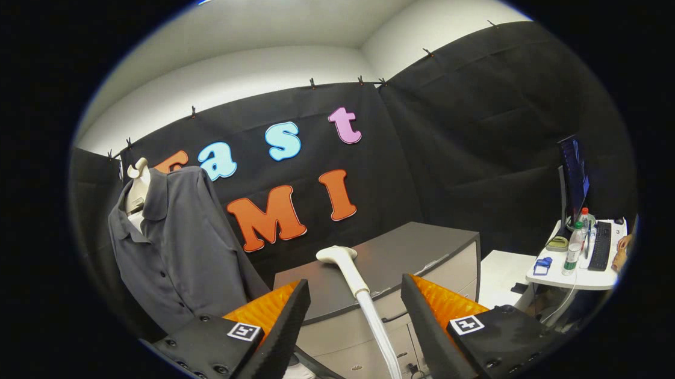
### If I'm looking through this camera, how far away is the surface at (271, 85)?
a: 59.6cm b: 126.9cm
b: 126.9cm

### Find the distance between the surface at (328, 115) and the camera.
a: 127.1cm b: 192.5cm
a: 127.1cm

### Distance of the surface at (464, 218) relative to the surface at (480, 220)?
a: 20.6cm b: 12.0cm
b: 12.0cm

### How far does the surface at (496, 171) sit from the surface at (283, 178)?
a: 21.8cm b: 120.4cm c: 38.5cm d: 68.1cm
b: 120.4cm

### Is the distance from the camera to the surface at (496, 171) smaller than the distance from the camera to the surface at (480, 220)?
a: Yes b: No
a: Yes

